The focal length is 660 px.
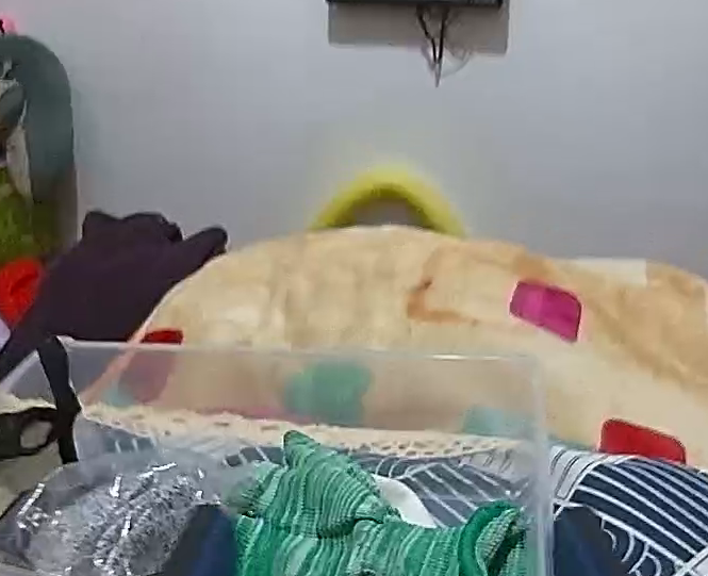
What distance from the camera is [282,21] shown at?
4.850 ft

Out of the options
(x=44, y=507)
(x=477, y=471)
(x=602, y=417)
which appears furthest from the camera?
(x=602, y=417)

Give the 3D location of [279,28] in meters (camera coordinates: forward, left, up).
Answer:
(1.486, 0.181, 0.622)

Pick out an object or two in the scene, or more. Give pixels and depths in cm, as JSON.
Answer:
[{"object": "green cloth", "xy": [366, 550], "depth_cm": 17.6}]

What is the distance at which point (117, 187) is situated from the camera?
1742 mm

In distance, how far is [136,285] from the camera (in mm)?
816

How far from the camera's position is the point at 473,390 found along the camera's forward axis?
0.293 metres

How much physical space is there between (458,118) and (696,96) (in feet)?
1.812

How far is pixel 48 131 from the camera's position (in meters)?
1.579

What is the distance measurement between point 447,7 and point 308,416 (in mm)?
1284

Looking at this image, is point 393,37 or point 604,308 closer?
point 604,308

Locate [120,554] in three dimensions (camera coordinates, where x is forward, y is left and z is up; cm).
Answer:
(18.8, 7.5, -8.2)

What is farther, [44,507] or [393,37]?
[393,37]

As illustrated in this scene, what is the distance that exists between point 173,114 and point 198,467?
155.2 cm

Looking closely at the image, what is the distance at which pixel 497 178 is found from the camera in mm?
1490

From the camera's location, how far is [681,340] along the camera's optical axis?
27.49 inches

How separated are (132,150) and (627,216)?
4.166 feet

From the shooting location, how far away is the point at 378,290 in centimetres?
75.2
